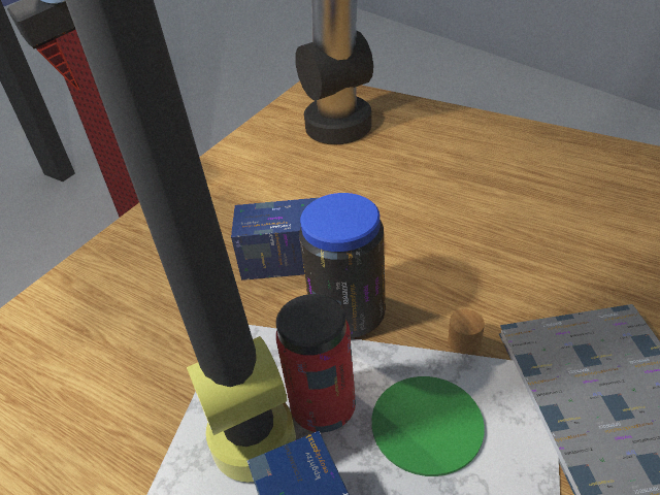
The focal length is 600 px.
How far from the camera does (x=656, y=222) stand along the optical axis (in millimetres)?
761

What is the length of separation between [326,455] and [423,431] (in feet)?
0.400

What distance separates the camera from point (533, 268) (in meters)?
0.716

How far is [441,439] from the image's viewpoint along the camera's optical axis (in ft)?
1.809

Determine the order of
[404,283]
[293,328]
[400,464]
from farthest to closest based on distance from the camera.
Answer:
[404,283]
[400,464]
[293,328]

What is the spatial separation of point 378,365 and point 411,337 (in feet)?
0.173

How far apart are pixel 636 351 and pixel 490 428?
173mm

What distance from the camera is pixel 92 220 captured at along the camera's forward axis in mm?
2427

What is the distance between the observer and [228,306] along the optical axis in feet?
1.447

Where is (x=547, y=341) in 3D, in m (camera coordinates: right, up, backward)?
(0.222, -0.097, -0.615)

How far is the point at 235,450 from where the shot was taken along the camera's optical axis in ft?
1.720

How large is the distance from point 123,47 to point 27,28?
0.429 meters

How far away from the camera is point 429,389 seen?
593mm

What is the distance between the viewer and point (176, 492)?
1.757 feet

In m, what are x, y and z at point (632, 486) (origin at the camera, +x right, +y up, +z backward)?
(0.250, -0.197, -0.498)

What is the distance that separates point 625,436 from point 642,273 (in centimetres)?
23.7

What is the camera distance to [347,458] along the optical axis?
54.9 centimetres

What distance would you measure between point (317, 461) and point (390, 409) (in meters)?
0.126

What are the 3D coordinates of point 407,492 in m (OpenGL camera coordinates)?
(0.068, -0.213, -0.521)

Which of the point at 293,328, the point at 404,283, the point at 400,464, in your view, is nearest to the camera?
the point at 293,328

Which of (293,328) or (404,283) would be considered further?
(404,283)
